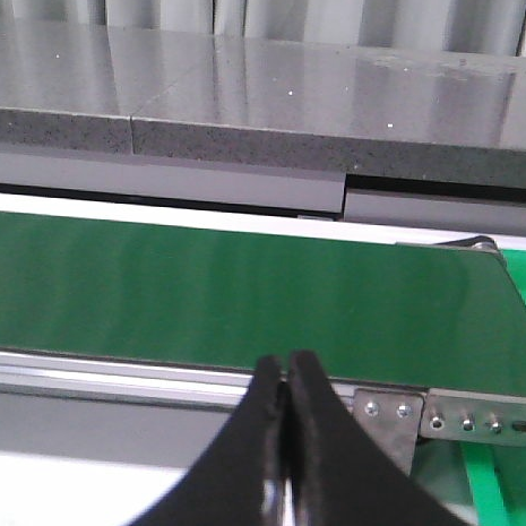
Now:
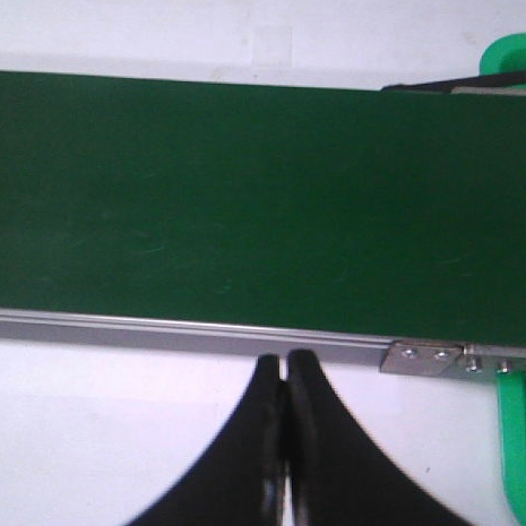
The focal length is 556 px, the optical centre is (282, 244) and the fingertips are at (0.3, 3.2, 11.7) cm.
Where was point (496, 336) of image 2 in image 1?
[452, 385]
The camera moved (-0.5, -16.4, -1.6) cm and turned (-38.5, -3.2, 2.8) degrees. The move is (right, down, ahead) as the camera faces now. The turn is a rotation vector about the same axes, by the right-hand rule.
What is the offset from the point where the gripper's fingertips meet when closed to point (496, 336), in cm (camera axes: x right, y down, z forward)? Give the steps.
Match in image 1: (452, 385)
Lens distortion: small
Without the rotation = (452, 385) rotated by (38.5, 3.2, -2.8) degrees = (498, -18)
Shift in y = -18 − 336 = -354 px
Pixels from centre = -18 − 244 = -262 px
Depth = (focal length × move down − pixels from centre × move ahead) / shift = (556 × (-16.4) − (-262) × (-1.6)) / (-354) = (-9118.4 − 419.2) / (-354) = -9537.6 / (-354) = 26.9 cm
Right of the camera = (x − centre x) × depth / focal length = (496 − 282) × 26.9 / 556 = 10.4 cm
Down from the camera = (y − centre y) × depth / focal length = (336 − 244) × 26.9 / 556 = 4.5 cm
From the fingertips = (right, down, depth) − fingertips = (10.4, 4.5, 26.9) − (0.3, 3.2, 11.7) = (10.1, 1.3, 15.2) cm
If I closed now, would that point be between the fingertips? no
